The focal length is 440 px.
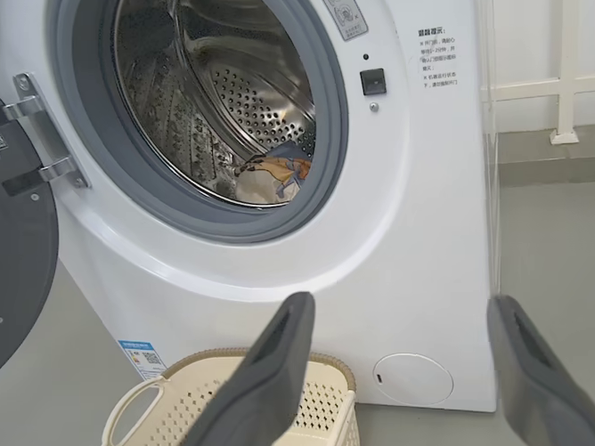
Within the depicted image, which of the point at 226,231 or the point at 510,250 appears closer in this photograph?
the point at 226,231

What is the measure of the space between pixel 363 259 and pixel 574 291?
1.438ft

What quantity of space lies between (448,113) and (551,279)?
1.644 ft

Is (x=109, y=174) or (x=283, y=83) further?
(x=283, y=83)

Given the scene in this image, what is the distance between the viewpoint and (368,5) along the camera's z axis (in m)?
0.349

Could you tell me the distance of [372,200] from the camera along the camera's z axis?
436mm

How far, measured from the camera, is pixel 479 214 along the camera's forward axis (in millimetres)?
379

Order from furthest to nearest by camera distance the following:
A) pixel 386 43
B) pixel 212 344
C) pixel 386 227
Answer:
1. pixel 212 344
2. pixel 386 227
3. pixel 386 43

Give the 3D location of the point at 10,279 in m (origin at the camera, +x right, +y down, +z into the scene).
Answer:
(-0.307, 0.061, 0.535)

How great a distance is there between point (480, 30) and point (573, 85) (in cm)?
74.7

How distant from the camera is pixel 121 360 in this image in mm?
869

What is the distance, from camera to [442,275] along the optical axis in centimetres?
42.6

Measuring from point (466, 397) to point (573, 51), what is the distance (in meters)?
0.772

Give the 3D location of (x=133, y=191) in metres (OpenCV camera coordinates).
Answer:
(-0.188, -0.036, 0.559)

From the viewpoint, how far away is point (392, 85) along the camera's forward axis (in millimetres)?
371

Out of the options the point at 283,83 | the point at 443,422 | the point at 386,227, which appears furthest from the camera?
the point at 283,83

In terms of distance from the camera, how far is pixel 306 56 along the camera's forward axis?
1.264ft

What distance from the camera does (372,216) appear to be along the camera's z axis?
44.3 cm

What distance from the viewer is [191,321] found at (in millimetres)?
619

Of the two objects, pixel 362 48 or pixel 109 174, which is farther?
pixel 109 174

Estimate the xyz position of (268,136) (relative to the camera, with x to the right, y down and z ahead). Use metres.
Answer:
(-0.049, -0.156, 0.820)

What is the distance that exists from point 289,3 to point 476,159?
0.203 meters

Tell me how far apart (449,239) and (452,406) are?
24.3cm
